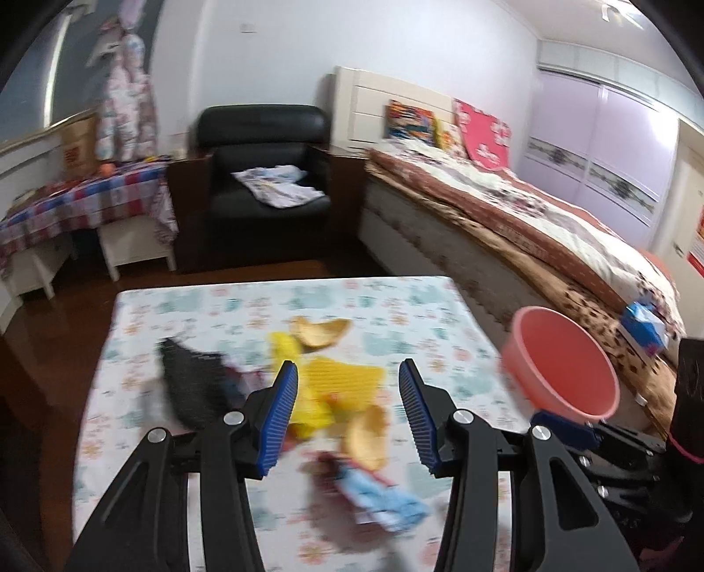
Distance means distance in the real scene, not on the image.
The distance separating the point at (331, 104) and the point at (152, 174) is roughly 122.1 centimetres.
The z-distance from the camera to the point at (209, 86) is 112.3 centimetres.
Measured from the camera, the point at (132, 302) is 28.9 centimetres away.
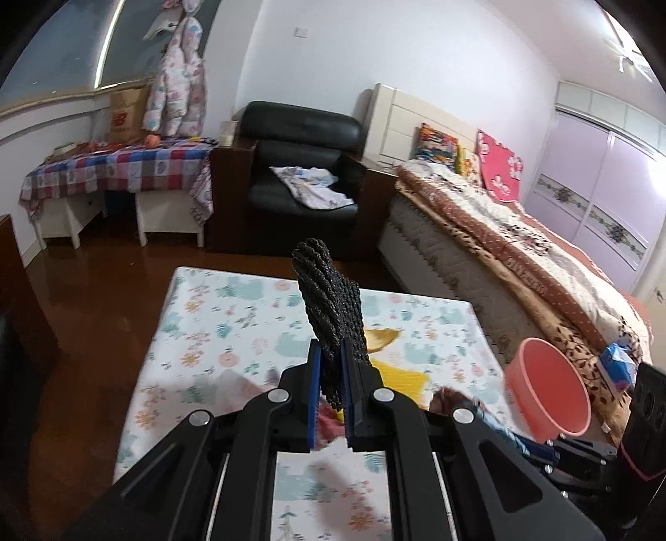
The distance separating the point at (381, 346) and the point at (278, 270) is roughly 99.3 centimetres.
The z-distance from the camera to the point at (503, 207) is 138.5 centimetres.
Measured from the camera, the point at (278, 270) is 125.9 centimetres away.
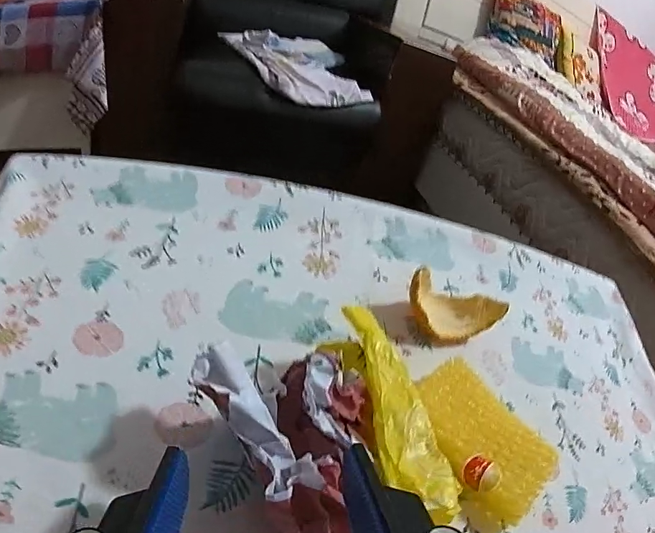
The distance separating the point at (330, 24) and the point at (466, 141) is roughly 66.4 centimetres.
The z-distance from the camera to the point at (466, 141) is 113.9 centimetres.
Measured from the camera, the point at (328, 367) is 15.4 centimetres away.
